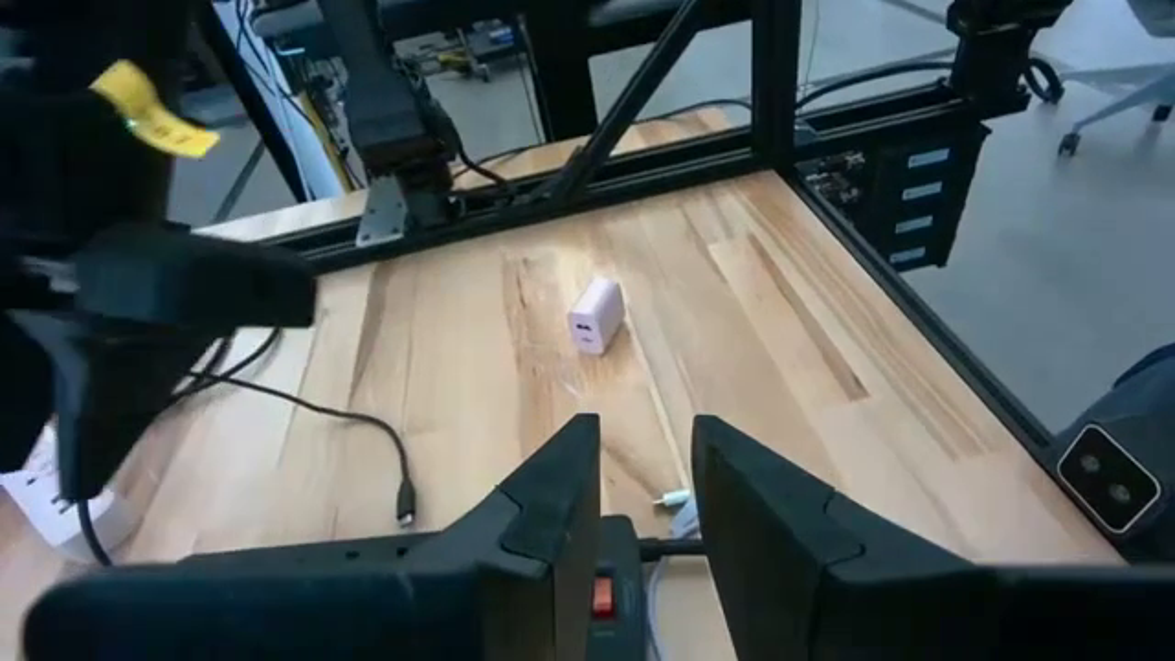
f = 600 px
How far does the white charger block located at column 597, row 313 lie from the point of view of this shot?
The camera is 46 cm from the white charger block located at column 597, row 313.
How long is the white charger block located at column 597, row 313 at its longest point?
Maybe 6 cm.
I'd like to know the distance between the white charger block located at column 597, row 313 and the white power strip located at column 30, row 485.
Close to 42 cm.
i need the depth for the white power strip located at column 30, row 485
Roughly 41 cm.
